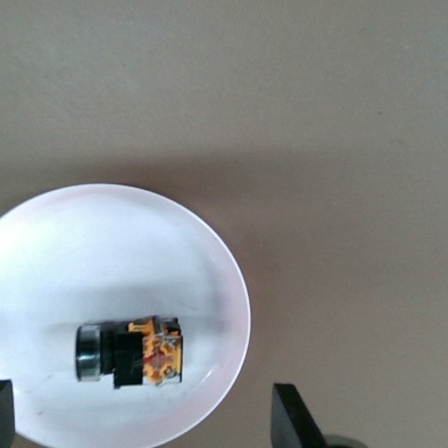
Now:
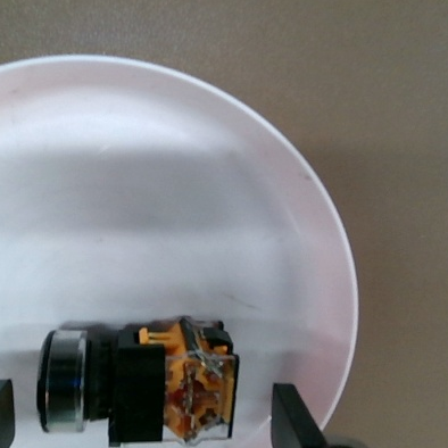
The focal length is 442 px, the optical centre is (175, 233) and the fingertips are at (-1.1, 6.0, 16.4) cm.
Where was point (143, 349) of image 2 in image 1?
[131, 334]
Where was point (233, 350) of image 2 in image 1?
[181, 333]
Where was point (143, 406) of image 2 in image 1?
[132, 367]
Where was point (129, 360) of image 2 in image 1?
[123, 340]
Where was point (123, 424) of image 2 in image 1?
[121, 377]
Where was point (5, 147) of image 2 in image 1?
[51, 226]
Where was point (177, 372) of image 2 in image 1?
[149, 346]
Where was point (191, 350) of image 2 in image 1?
[157, 334]
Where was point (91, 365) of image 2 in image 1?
[103, 343]
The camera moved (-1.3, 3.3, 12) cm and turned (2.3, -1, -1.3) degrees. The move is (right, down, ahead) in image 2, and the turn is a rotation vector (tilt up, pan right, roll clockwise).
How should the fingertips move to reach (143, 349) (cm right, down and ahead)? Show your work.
Match in image 1: (131, 334)
Lens distortion: small
With the camera's turn undone = (131, 334) rotated by (-2.3, 1, 1.3) degrees = (136, 352)
Shift in x = 136 − 143 = -7 px, too small to triangulate
Depth ≈ 14.7 cm
Right of the camera = (x − centre x) × depth / focal length = (143 − 175) × 14.7 / 442 = -1.1 cm
Down from the camera = (y − centre y) × depth / focal length = (349 − 233) × 14.7 / 442 = 3.9 cm
From the fingertips = (right, down, depth) − fingertips = (-1.1, 3.9, 14.7) − (-1.1, 6.0, 16.4) = (0.0, -2.1, -1.7) cm
Is that point where the fingertips would close? no
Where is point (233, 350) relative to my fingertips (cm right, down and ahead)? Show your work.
Match in image 1: (181, 333)
Lens distortion: small
With the camera's turn undone = (181, 333) rotated by (-2.3, 1, 1.3) degrees = (186, 352)
Shift in x = 186 − 233 = -47 px
Pixels from centre = 186 − 175 = 11 px
Depth = (focal length × move right − pixels from centre × move ahead) / shift = (442 × (-1.3) − 11 × 12) / (-47) = (-574.6 − 132) / (-47) = -706.6 / (-47) = 15.0 cm
Right of the camera = (x − centre x) × depth / focal length = (233 − 175) × 15.0 / 442 = 2.0 cm
Down from the camera = (y − centre y) × depth / focal length = (350 − 233) × 15.0 / 442 = 4.0 cm
From the fingertips = (right, down, depth) − fingertips = (2.0, 4.0, 15.0) − (-1.1, 6.0, 16.4) = (3.1, -2.0, -1.4) cm
Is that point where the fingertips would close? no
